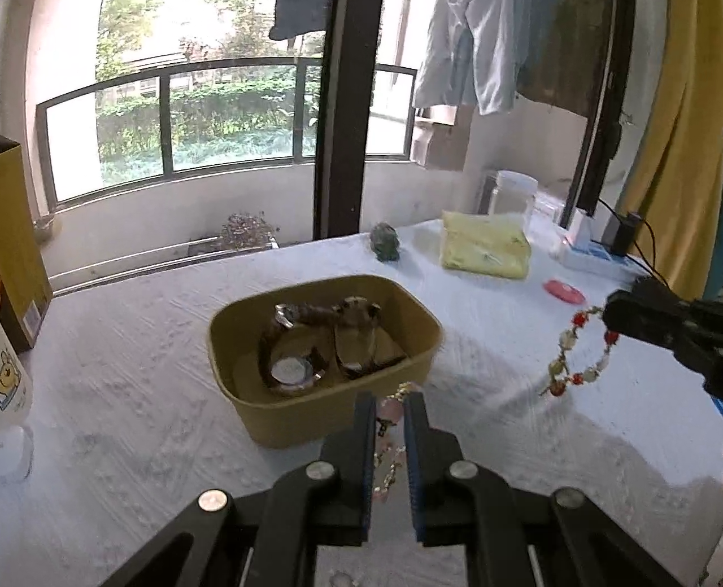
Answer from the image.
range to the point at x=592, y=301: 40 cm
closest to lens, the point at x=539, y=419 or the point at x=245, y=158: the point at x=539, y=419
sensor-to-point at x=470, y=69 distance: 123 cm
